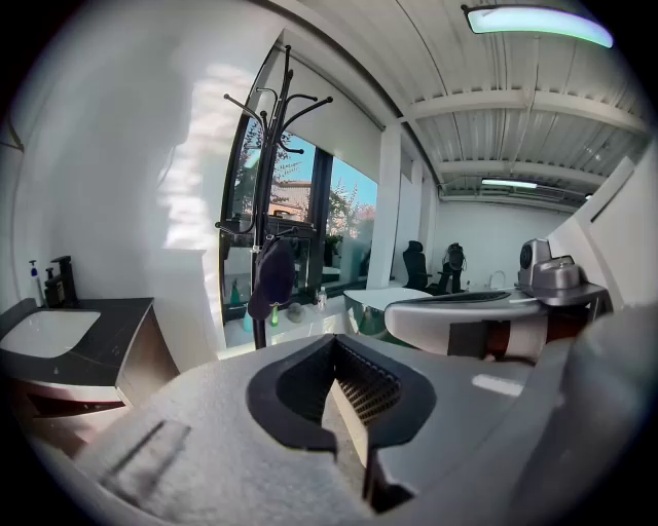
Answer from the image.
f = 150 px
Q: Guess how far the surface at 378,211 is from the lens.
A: About 1.741 meters.
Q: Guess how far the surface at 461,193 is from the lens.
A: About 3.330 meters.
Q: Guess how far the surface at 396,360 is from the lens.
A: About 0.068 meters.
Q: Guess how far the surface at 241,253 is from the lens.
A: About 1.032 meters.
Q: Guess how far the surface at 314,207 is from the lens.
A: About 1.232 meters.
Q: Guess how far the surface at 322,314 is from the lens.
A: About 1.181 meters.
